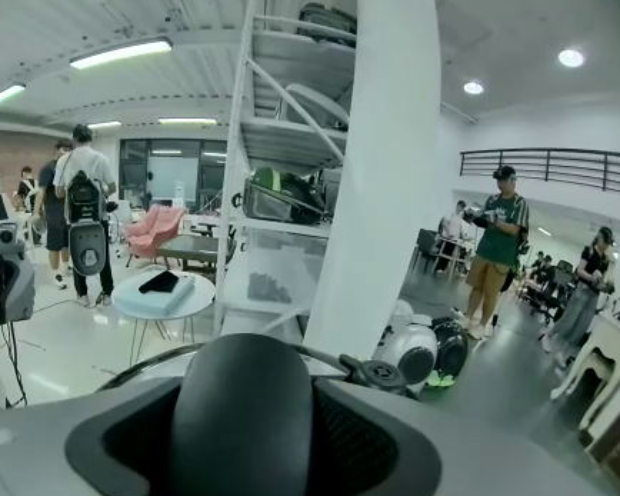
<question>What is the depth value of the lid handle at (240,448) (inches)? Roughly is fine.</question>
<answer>Looks like 2 in.</answer>
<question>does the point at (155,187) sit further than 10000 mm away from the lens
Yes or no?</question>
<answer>No.</answer>
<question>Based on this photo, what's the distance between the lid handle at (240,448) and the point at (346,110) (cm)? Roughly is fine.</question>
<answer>Close to 159 cm.</answer>
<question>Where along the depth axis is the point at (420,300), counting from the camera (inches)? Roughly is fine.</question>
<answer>It's 116 in away.</answer>
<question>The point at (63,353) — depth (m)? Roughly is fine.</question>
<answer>The camera is 0.77 m from the point at (63,353).</answer>
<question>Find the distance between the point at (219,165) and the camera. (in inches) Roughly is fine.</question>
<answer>About 204 in from the camera.</answer>
